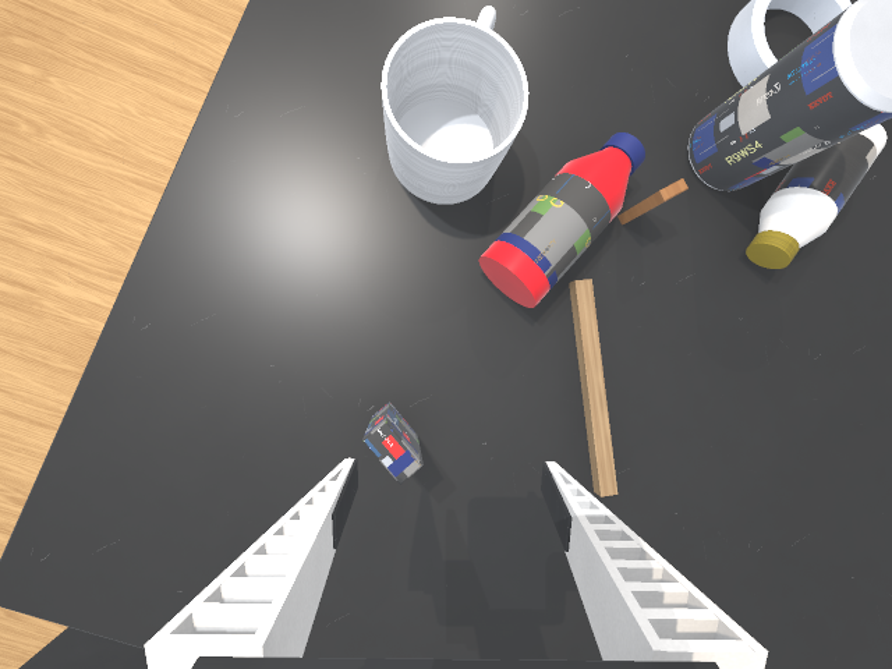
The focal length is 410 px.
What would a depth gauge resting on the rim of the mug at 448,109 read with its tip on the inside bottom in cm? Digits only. 7.2
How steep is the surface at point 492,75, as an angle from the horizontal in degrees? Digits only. 89
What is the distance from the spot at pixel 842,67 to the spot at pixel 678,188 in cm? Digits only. 9.2
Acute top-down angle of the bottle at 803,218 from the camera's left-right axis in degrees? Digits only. 52
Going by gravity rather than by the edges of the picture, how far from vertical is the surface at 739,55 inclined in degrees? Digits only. 0
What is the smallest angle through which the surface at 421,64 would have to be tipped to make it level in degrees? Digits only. 89
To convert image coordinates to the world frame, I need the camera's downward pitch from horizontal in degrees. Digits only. 83
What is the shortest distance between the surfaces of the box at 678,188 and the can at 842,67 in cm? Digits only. 5.6
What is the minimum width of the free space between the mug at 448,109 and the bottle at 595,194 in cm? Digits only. 3.3
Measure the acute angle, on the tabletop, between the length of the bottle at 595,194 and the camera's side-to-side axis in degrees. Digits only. 48
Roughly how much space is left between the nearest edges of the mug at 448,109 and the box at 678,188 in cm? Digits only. 10.4
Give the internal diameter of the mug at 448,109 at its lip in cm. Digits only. 8.2
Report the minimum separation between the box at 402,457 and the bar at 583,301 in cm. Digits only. 13.1
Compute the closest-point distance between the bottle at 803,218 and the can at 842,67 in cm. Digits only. 1.4
